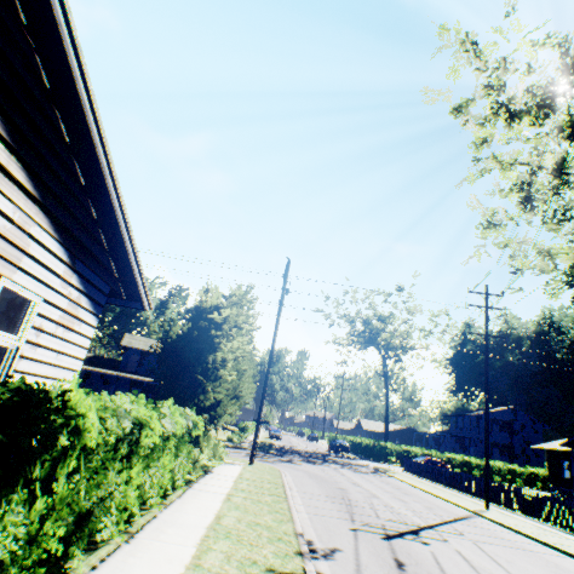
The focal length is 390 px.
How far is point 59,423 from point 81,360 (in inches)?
165

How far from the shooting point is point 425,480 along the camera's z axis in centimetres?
3062

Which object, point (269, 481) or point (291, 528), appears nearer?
point (291, 528)

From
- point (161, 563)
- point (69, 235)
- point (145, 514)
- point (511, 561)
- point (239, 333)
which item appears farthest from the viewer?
point (239, 333)

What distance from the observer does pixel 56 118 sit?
19.4ft

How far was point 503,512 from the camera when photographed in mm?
18704

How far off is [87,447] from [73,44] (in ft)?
17.2

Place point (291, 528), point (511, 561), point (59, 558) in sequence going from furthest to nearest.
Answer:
point (511, 561) > point (291, 528) > point (59, 558)

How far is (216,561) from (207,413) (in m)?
7.09

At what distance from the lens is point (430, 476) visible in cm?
3091

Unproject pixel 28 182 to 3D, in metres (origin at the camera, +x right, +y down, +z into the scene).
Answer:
(-3.64, -1.49, 5.60)

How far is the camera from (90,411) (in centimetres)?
506

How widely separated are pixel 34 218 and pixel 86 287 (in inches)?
82.9

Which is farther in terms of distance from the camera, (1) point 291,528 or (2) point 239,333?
(2) point 239,333

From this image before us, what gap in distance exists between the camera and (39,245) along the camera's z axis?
6093 mm

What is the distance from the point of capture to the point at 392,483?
24.6 meters

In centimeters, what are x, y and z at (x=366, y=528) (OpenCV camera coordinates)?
(227, 684, 1105)

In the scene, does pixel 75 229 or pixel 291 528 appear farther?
pixel 291 528

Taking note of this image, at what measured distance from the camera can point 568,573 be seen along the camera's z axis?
9.83m

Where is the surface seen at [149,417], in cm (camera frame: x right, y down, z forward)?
(-245, 233, 711)

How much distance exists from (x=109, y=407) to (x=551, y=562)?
1269 cm

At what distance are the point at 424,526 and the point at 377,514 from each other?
61.9 inches

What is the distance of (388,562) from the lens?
8270mm
